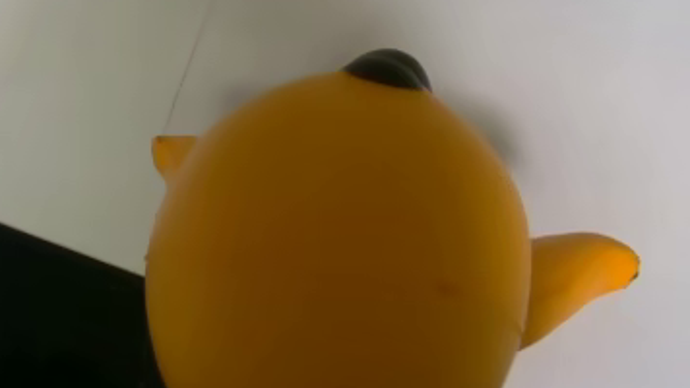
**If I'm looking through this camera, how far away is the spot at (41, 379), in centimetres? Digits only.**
28.9

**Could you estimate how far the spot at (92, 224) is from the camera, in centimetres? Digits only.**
20.3

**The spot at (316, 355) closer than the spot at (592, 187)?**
Yep.

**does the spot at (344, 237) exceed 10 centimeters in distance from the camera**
Nope.

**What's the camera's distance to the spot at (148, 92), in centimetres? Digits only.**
20.8

